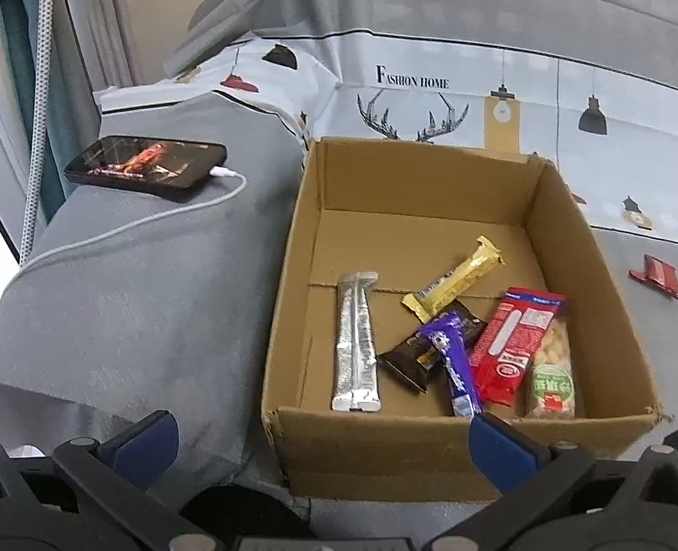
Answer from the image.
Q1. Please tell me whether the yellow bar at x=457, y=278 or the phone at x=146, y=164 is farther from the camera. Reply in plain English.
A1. The yellow bar is further away.

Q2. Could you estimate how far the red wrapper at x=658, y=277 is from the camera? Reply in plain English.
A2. The red wrapper at x=658, y=277 sits about 19.7 inches away.

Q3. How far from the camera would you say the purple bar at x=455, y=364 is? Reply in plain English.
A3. Its depth is about 13.9 inches.

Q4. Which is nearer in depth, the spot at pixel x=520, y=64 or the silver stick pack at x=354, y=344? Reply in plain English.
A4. That would be the silver stick pack at x=354, y=344.

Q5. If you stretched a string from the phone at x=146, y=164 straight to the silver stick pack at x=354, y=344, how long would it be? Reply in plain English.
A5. They're about 10.0 inches apart.

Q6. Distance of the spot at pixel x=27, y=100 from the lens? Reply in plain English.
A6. Around 27.1 inches.

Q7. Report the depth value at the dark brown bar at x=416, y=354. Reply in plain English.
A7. About 15.2 inches.

